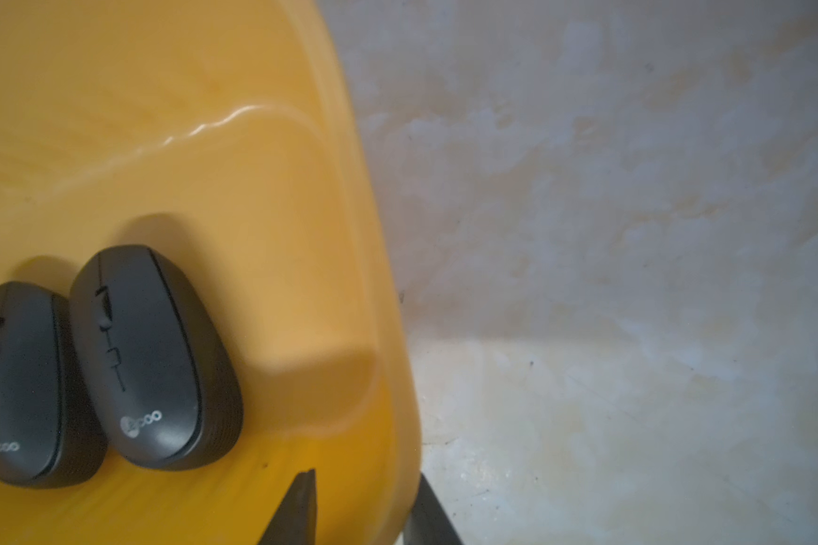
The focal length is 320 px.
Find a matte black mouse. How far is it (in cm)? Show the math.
Location: (157, 369)
Endpoints: (112, 247), (192, 467)
Size in the image = sqrt((192 - 112)**2 + (467 - 247)**2) = 234 px
Real size ~ 9.2 cm
Distance = focal length * real size / size in the image = 320 * 9.2 / 234 = 12.6 cm
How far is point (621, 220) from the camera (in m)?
0.12
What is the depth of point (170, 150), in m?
0.14
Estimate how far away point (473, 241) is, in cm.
12.7
